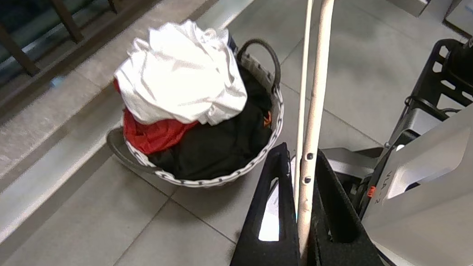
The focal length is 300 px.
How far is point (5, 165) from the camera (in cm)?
63.4
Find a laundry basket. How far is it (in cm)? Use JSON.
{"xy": [268, 80], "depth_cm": 73.5}
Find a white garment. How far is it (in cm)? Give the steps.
Position in the image: (179, 78)
Edges: (121, 95), (235, 60)
Size in the image = √((235 - 121)² + (95 - 60)²) = 119 px
True size ≈ 25.3 cm
Depth = focal length × true size / size in the image = 300 × 25.3 / 119 = 63.8 cm
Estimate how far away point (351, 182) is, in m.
0.80
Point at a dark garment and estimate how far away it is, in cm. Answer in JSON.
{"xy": [215, 149], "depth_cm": 66.5}
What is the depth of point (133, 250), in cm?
86.4
